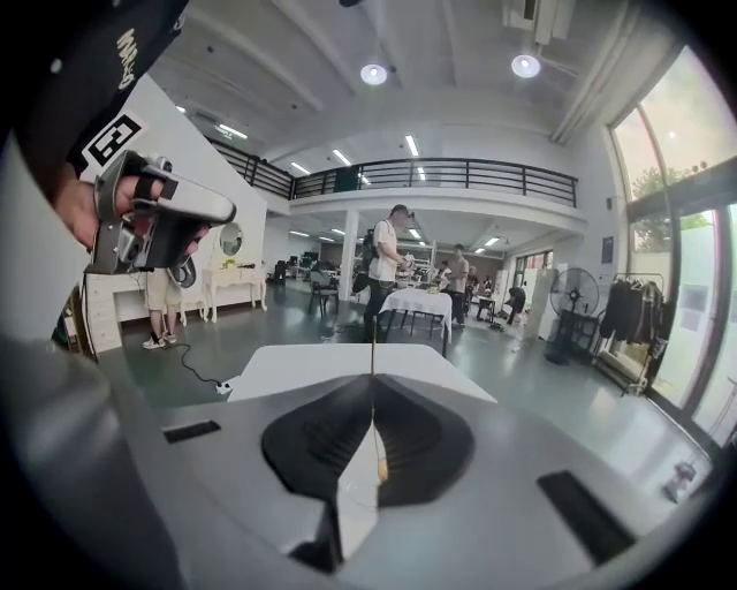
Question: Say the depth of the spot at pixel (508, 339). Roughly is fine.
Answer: 3.03 meters

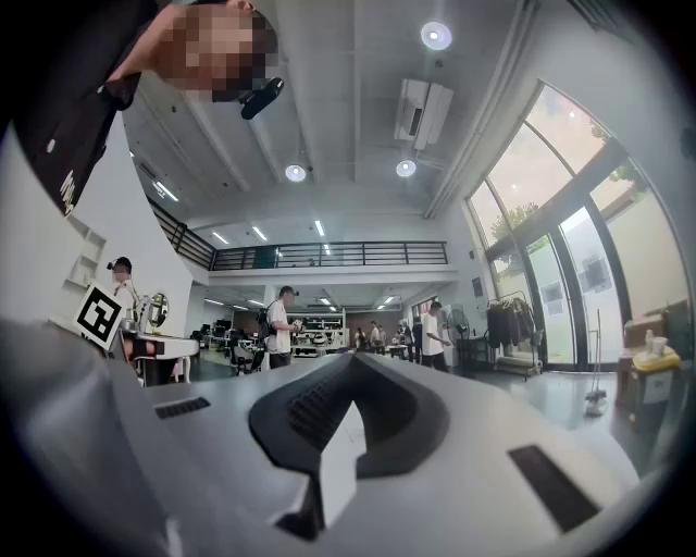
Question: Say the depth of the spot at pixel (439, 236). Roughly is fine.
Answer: 4.99 meters

